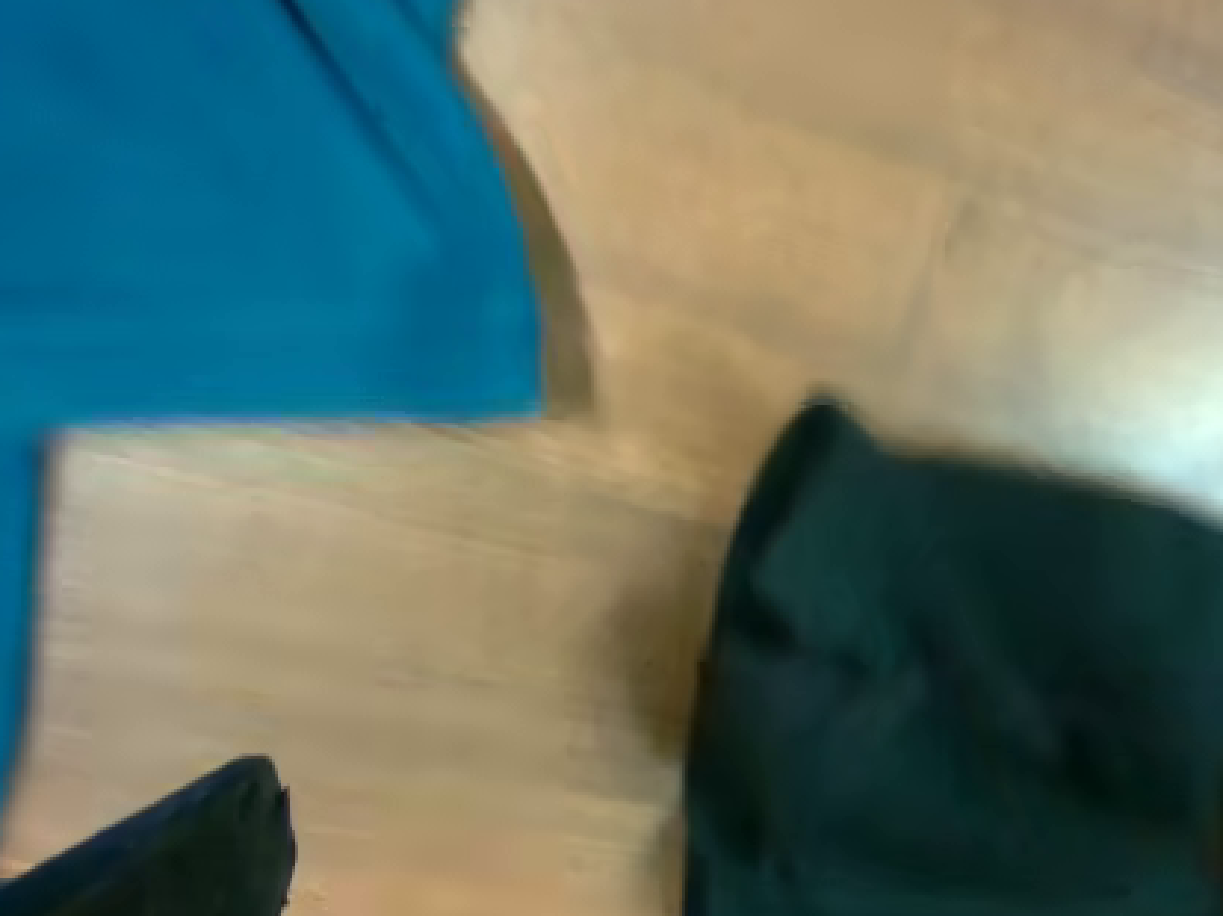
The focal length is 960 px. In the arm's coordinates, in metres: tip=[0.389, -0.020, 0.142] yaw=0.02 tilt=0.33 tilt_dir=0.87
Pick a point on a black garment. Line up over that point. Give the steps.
Black garment: pixel (1005, 657)
Going straight down, the gripper lands at: (617, 470)
Error right in the picture ≈ 0.111 m
Error up in the picture ≈ -0.060 m
Picture right, in the arm's axes = (cos(yaw), sin(yaw)) = (cos(0.02), sin(0.02)) = (1.000, 0.020)
Picture up, in the arm's axes = (-sin(yaw), cos(yaw)) = (-0.020, 1.000)
Move = error right · picture right + error up · picture up = 0.111 · (1.000, 0.020) + (-0.060) · (-0.020, 1.000) = (0.112, -0.058) m
Goal = tip + move = (0.389, -0.020) + (0.112, -0.058) = (0.501, -0.078) m
Length of the move = √(0.112² + (-0.058)²) = 0.126 m
Already lined up (within 0.02 m)? 0.126 ≥ 0.02, so no
